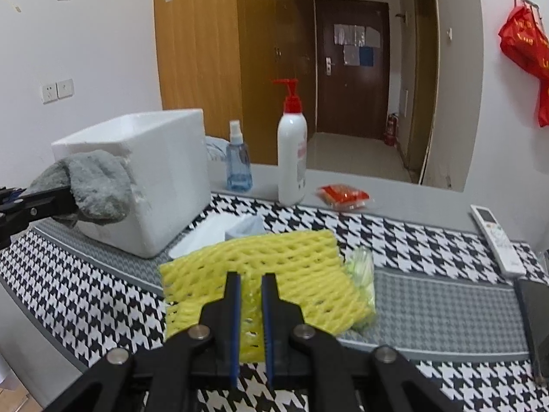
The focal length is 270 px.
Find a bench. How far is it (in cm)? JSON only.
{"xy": [446, 294], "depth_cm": 23.9}
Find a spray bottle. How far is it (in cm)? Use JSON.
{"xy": [238, 163], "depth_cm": 46.7}
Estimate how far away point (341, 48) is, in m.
3.009
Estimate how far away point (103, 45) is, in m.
1.055
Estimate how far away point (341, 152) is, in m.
2.927
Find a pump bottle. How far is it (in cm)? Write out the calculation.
Position in the image: (291, 150)
Edge pixels: (276, 142), (307, 141)
Span in the image = sqrt((307 - 276)**2 + (142 - 141)**2) = 31 px
Real span ~ 4.8 cm
Depth = focal length * real span / span in the image = 270 * 4.8 / 31 = 41.8 cm
